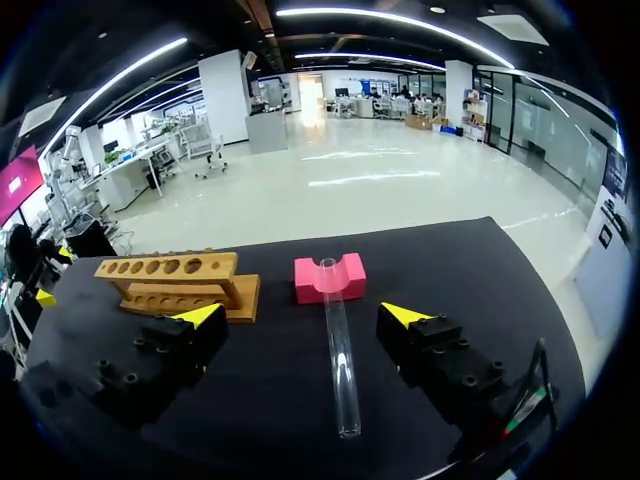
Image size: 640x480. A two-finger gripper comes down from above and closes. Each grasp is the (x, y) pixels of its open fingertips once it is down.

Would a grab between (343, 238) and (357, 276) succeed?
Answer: No

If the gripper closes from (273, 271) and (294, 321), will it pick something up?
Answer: No

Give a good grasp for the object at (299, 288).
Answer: [[317, 256], [319, 308]]

